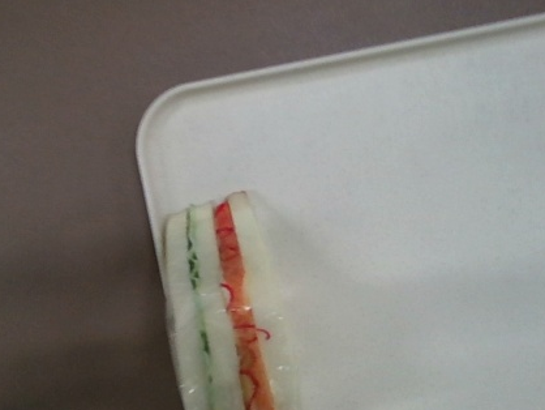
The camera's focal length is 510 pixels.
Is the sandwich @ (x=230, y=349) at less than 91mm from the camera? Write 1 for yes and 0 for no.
0
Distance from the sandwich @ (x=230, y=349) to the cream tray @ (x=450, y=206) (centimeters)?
14.9cm
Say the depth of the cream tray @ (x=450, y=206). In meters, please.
0.290m
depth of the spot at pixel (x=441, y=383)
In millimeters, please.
298mm
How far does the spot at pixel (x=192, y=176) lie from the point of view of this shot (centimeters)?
28.1cm
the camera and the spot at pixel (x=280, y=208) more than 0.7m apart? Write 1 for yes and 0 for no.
0
